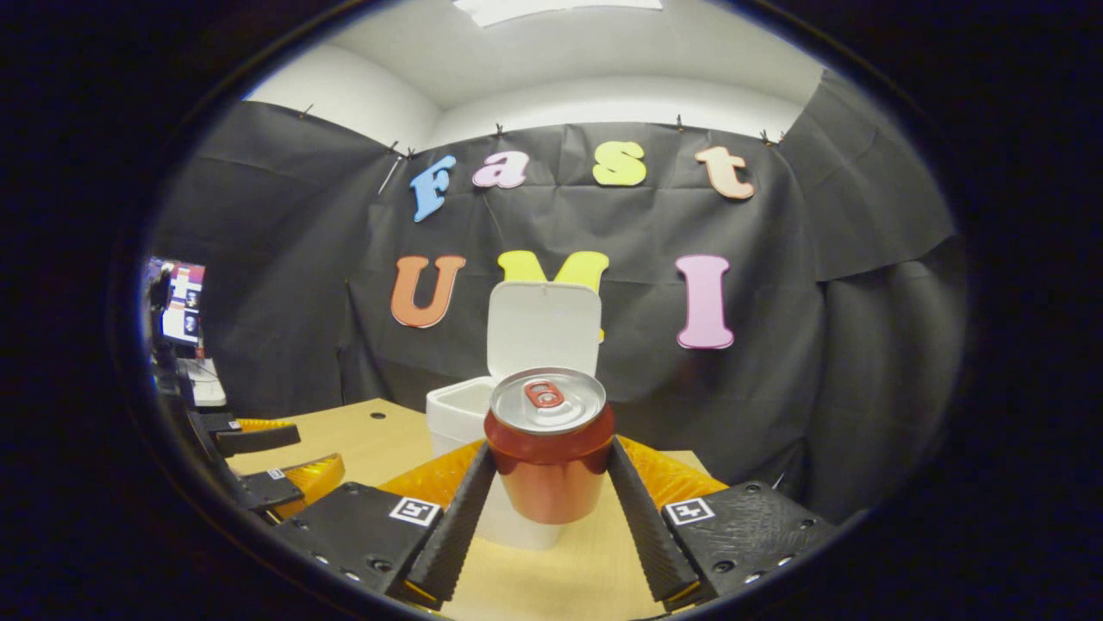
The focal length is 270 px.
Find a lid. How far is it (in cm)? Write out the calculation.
Location: (545, 313)
Edge pixels: (487, 331), (600, 331)
Size in pixels = 600 − 487 = 113 px
Real size ≈ 19.0 cm
Distance from the camera = focal length × real size / size in pixels = 270 × 19.0 / 113 = 45.4 cm
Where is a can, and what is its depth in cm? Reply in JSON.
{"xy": [549, 417], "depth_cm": 11.2}
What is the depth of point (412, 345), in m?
0.877
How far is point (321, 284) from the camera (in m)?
0.821
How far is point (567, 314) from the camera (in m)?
0.427
